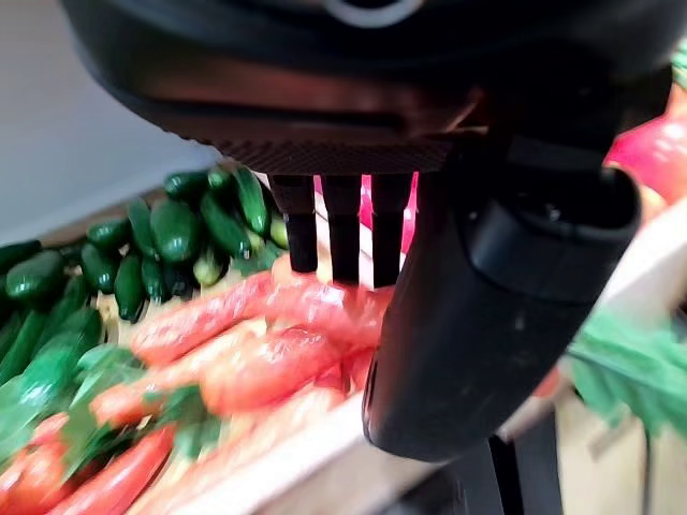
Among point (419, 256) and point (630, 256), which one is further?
point (630, 256)

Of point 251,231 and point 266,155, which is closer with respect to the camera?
point 266,155

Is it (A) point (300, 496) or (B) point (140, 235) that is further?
(B) point (140, 235)

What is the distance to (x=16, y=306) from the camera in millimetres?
381

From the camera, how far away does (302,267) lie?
0.469ft

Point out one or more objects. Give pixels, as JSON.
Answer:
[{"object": "carrots", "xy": [246, 355]}]

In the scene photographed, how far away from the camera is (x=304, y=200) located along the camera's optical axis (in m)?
0.126

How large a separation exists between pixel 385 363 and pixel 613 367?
0.197 meters

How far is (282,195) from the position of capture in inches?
4.81

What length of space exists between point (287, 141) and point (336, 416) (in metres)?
0.117

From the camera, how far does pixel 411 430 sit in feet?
0.283

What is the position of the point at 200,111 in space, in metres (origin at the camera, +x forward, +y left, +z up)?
(0.051, 0.025, 0.025)

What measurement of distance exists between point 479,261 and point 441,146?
0.025m

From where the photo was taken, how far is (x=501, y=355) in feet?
0.210

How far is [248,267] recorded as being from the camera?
1.262 feet

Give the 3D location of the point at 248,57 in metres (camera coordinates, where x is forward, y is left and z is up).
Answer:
(0.042, 0.015, 0.028)

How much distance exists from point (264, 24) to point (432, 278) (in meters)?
0.047

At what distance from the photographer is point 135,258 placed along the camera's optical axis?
420mm
